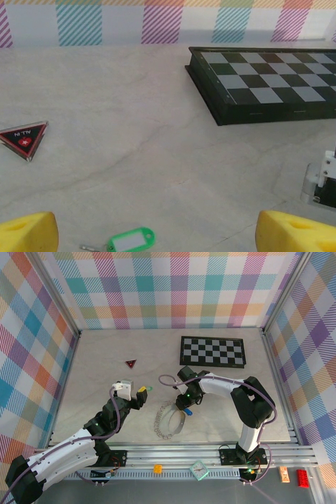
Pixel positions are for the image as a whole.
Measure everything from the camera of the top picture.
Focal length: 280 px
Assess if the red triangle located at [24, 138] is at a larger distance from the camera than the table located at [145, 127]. no
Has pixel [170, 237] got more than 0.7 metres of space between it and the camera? no
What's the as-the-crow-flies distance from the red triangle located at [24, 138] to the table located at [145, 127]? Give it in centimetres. 16 centimetres
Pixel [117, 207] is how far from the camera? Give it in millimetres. 303 millimetres
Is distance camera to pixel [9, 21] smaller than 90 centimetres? yes
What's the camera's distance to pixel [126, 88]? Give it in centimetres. 48 centimetres
